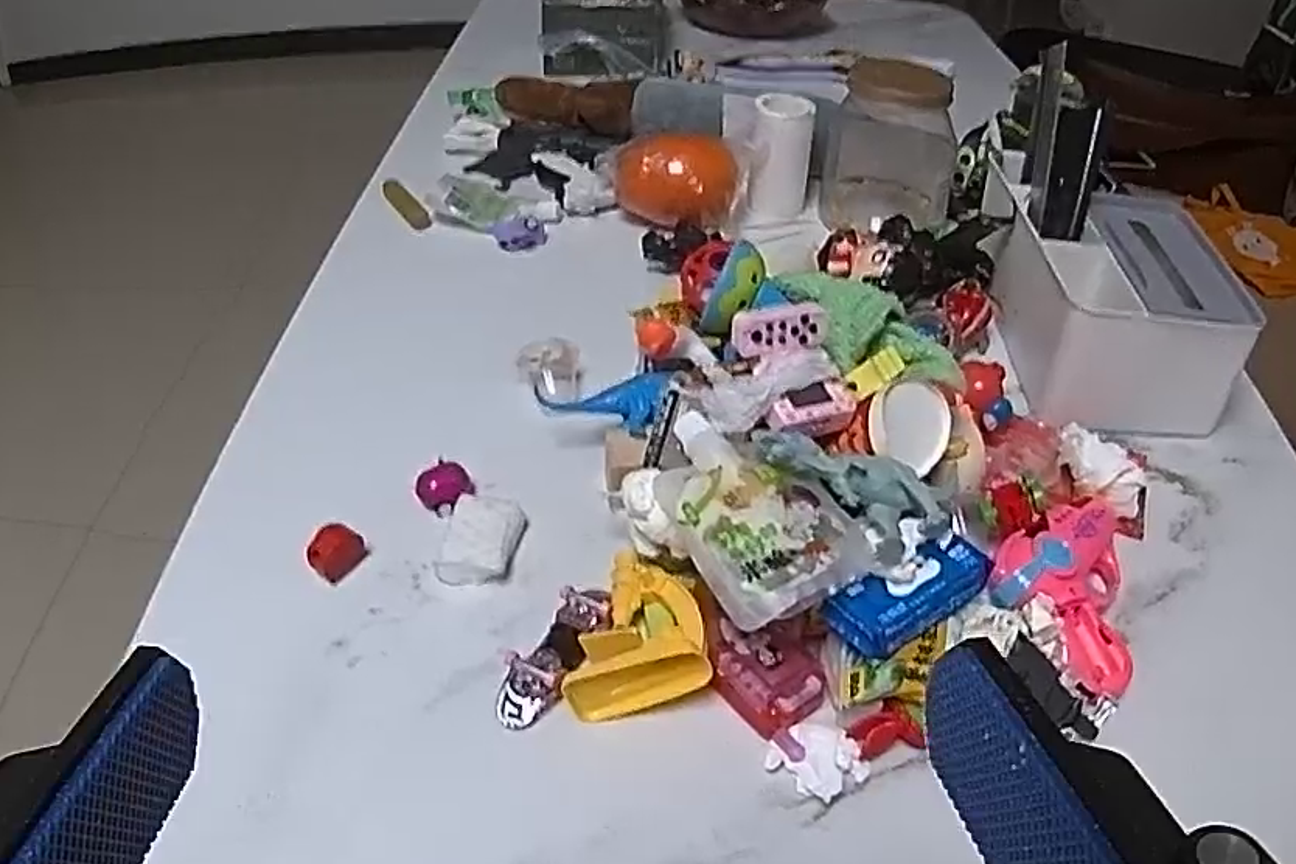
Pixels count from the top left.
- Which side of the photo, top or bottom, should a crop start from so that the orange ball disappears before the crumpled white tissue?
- Top
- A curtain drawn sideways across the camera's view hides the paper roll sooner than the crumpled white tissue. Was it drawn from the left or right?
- Right
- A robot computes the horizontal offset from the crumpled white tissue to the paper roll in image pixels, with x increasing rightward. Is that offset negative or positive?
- Positive
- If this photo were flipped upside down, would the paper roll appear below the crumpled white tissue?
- Yes
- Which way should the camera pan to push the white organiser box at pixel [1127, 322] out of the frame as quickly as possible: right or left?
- Left
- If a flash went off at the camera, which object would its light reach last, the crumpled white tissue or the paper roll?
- The paper roll
